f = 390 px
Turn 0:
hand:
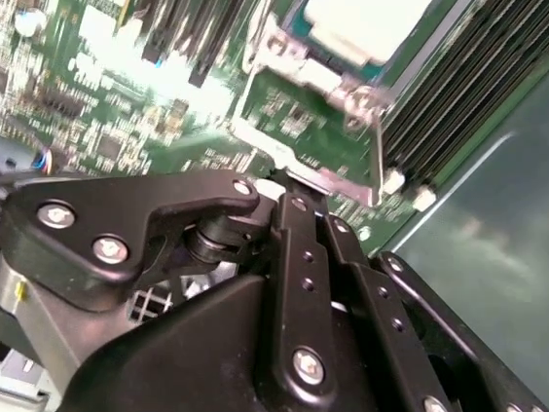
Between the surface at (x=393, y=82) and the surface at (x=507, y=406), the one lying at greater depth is the surface at (x=393, y=82).
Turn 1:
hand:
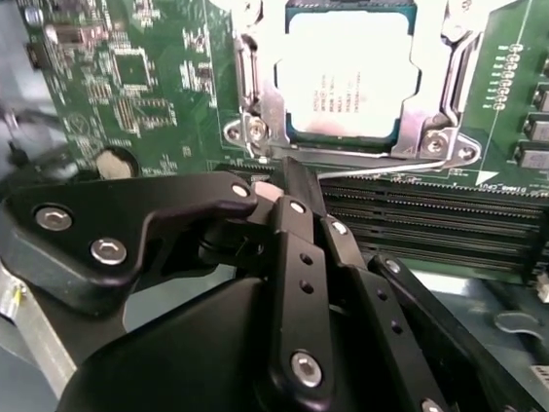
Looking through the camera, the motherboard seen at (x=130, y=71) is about 16.8 centimeters away.
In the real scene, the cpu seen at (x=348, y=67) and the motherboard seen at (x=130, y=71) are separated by 9.6 centimeters, point to point.
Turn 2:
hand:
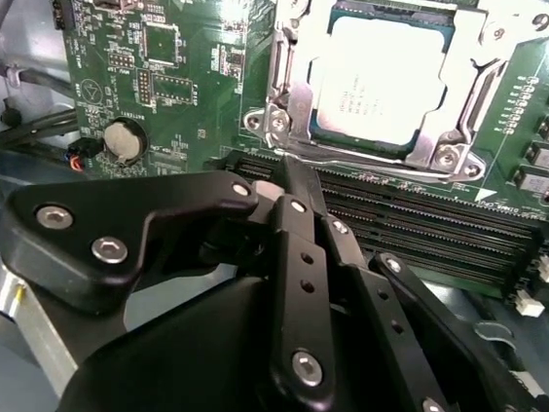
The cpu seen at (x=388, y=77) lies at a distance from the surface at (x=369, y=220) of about 6.8 centimeters.
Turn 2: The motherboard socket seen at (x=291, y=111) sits 16.0 centimeters from the camera.
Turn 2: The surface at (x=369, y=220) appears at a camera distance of 18.4 centimeters.
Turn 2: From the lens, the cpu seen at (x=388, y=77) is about 14.3 centimeters away.
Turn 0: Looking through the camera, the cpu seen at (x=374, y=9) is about 15.7 centimeters away.
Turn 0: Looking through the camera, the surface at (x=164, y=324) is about 6.8 centimeters away.
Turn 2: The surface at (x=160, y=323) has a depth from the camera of 6.9 centimeters.
